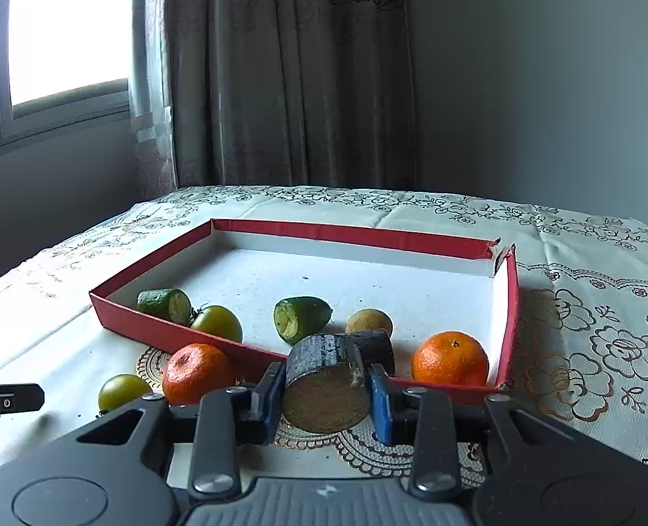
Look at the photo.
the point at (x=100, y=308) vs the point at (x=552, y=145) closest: The point at (x=100, y=308)
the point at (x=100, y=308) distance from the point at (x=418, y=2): 1321 millimeters
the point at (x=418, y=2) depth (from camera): 1051 millimeters
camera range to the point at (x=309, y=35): 869 millimeters
